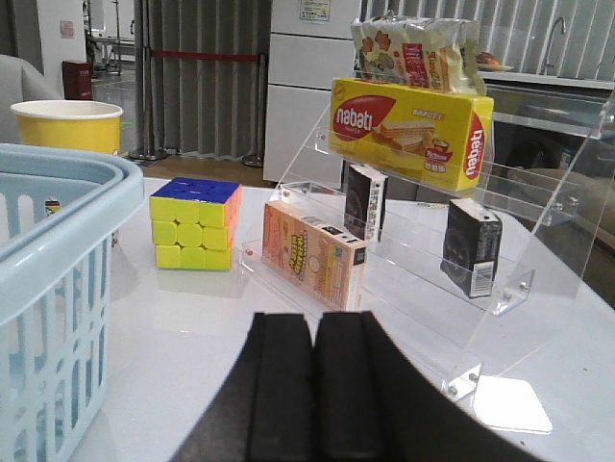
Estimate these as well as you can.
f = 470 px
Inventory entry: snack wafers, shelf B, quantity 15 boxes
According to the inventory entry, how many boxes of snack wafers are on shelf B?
The entry lists 15 boxes of snack wafers on shelf B.
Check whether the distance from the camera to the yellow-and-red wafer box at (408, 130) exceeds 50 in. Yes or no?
no
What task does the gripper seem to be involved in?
It seems to be picking up or placing small packaged items around a clear stand and a basket on a table.
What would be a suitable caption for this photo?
Small boxes and snack packaging sit on and around a clear stand on a white table, seen from a robot's gripper.
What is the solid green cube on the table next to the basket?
The cube beside the basket isn't green; it has yellow and blue faces divided into squares.
